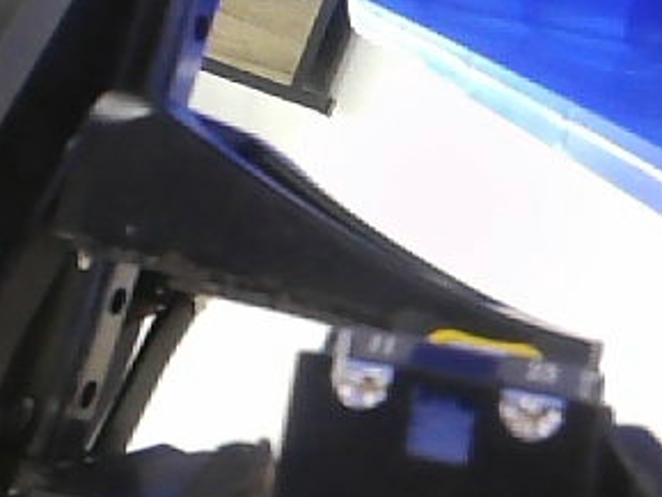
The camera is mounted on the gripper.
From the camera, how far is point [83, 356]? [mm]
The depth is 179mm.
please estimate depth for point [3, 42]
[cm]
That's 17cm.
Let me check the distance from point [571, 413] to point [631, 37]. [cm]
Around 46cm.
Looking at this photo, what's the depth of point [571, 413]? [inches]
Close to 4in.
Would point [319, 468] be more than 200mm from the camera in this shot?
Nope
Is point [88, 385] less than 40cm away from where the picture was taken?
Yep
